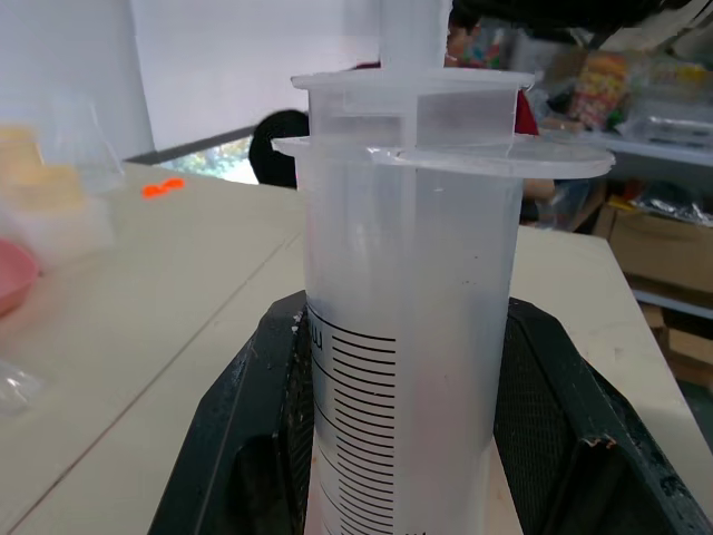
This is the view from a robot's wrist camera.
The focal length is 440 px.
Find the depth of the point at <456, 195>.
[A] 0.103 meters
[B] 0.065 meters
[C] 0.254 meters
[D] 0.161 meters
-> [B] 0.065 meters
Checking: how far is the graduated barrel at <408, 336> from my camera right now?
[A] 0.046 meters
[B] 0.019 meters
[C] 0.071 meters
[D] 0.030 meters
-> [C] 0.071 meters
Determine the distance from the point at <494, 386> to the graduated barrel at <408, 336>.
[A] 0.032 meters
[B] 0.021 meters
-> [B] 0.021 meters
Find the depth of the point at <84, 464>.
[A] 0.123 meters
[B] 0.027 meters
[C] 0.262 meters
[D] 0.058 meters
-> [C] 0.262 meters
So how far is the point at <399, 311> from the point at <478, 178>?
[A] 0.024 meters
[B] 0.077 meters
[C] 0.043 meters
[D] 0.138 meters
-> [A] 0.024 meters
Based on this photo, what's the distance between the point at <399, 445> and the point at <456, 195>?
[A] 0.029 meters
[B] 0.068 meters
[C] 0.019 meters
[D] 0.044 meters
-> [D] 0.044 meters
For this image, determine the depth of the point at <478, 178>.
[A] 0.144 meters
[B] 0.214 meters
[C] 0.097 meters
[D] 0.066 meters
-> [D] 0.066 meters
